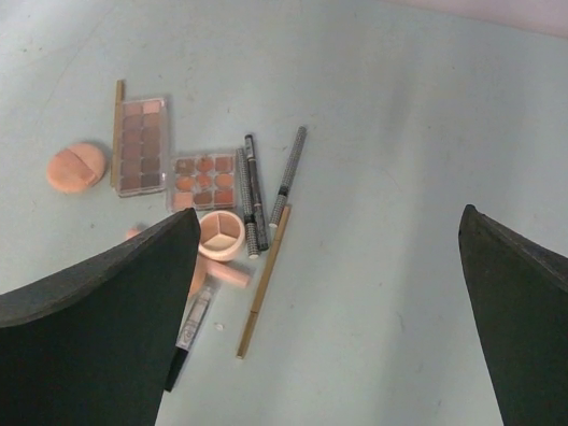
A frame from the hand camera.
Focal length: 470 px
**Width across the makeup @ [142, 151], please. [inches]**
2.1

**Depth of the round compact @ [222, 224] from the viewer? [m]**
0.455

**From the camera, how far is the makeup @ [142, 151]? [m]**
0.510

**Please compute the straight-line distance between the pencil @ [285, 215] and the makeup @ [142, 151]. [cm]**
17.8

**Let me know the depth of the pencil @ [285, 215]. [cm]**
47.5

